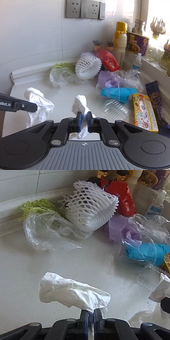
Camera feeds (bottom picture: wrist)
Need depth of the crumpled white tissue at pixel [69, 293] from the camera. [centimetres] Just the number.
13.5
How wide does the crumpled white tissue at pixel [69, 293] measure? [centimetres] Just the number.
2.2
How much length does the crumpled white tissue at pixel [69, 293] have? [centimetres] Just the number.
6.3
